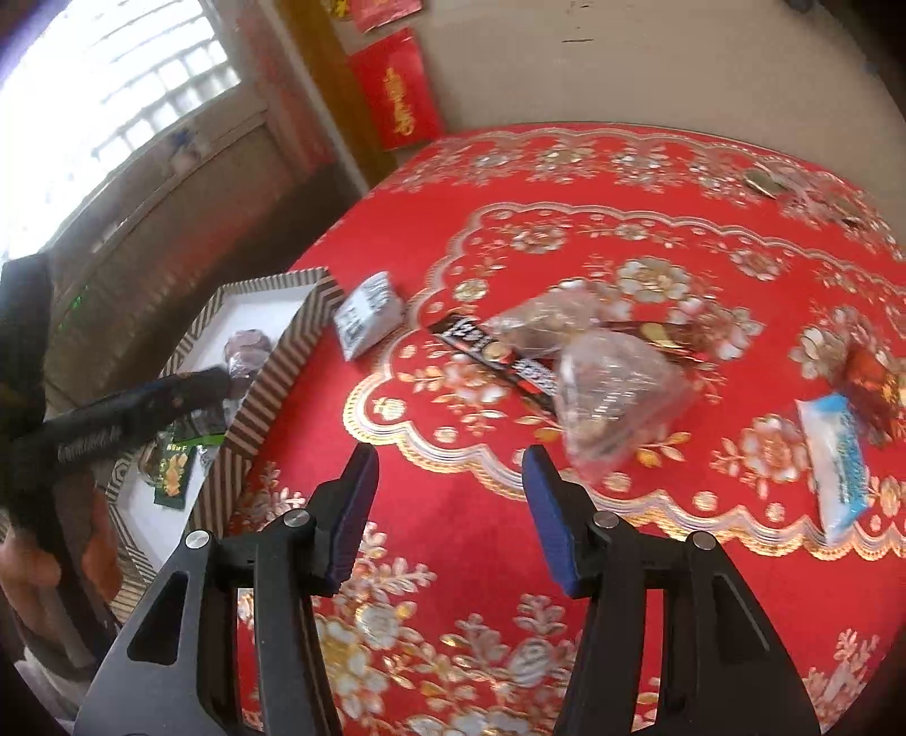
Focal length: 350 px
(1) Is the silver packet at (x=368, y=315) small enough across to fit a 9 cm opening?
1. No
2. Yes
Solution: 2. Yes
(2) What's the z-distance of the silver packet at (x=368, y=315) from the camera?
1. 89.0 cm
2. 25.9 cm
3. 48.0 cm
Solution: 2. 25.9 cm
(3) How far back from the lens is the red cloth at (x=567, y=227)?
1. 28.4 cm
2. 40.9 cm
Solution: 1. 28.4 cm
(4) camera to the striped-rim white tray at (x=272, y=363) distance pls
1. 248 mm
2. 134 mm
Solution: 1. 248 mm
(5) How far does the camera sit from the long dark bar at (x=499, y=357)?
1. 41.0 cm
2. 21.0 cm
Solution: 2. 21.0 cm
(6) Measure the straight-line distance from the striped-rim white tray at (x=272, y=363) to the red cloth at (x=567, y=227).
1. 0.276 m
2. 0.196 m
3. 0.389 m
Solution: 1. 0.276 m
